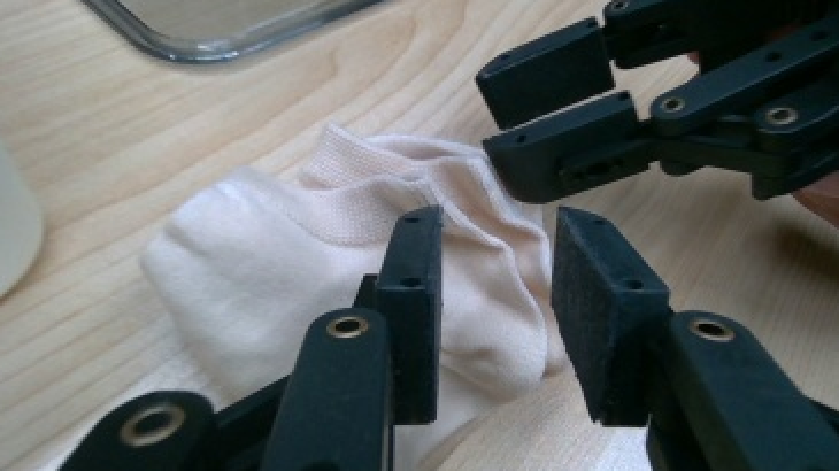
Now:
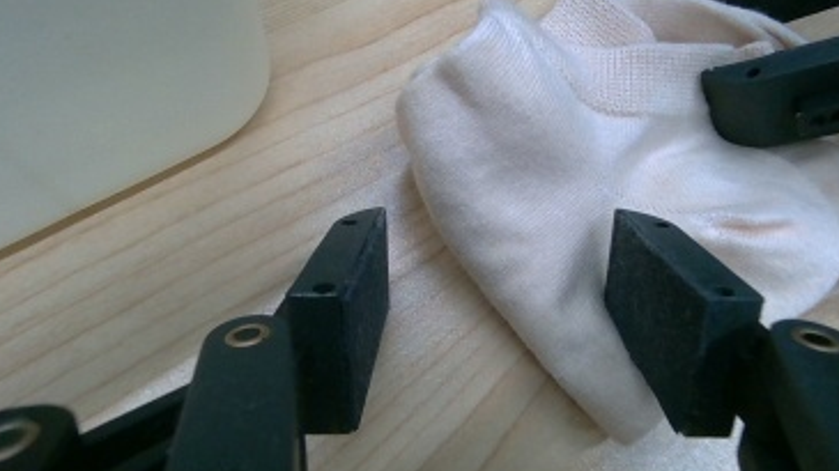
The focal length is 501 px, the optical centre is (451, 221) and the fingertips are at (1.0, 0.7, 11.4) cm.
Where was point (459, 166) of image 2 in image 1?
[200, 306]
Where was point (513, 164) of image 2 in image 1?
[251, 293]
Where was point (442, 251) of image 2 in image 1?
[214, 379]
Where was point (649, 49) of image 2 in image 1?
[381, 187]
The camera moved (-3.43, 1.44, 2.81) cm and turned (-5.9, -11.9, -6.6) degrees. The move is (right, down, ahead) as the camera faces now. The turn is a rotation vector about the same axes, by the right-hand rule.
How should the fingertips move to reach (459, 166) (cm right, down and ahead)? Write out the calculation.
In image 1: (200, 306)
Lens distortion: small
Without the rotation = (200, 306) rotated by (5.9, 11.9, 6.6) degrees = (317, 228)
Parallax in x = 317 - 459 = -142 px
Pixels from centre = 317 - 451 = -134 px
Depth = (focal length * move right - pixels from centre * move ahead) / parallax = (501 * (-3.43) - (-134) * 2.81) / (-142) = (-1718.43 - (-376.54)) / (-142) = -1341.89 / (-142) = 9.4 cm
Right of the camera = (x - centre x) * depth / focal length = (459 - 451) * 9.4 / 501 = 0.2 cm
Down from the camera = (y - centre y) * depth / focal length = (166 - 221) * 9.4 / 501 = -1.0 cm
From the fingertips = (right, down, depth) - fingertips = (0.2, -1.0, 9.4) - (1.0, 0.7, 11.4) = (-0.8, -1.7, -2.0) cm
If I closed now, would that point be between the fingertips? no
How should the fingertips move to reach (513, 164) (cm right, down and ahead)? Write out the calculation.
In image 1: (251, 293)
Lens distortion: small
Without the rotation = (251, 293) rotated by (5.9, 11.9, 6.6) degrees = (361, 222)
Parallax in x = 361 - 513 = -152 px
Pixels from centre = 361 - 451 = -90 px
Depth = (focal length * move right - pixels from centre * move ahead) / parallax = (501 * (-3.43) - (-90) * 2.81) / (-152) = (-1718.43 - (-252.9)) / (-152) = -1465.53 / (-152) = 9.6 cm
Right of the camera = (x - centre x) * depth / focal length = (513 - 451) * 9.6 / 501 = 1.2 cm
Down from the camera = (y - centre y) * depth / focal length = (164 - 221) * 9.6 / 501 = -1.1 cm
From the fingertips = (right, down, depth) - fingertips = (1.2, -1.1, 9.6) - (1.0, 0.7, 11.4) = (0.2, -1.8, -1.8) cm
If I closed now, would that point be between the fingertips? no
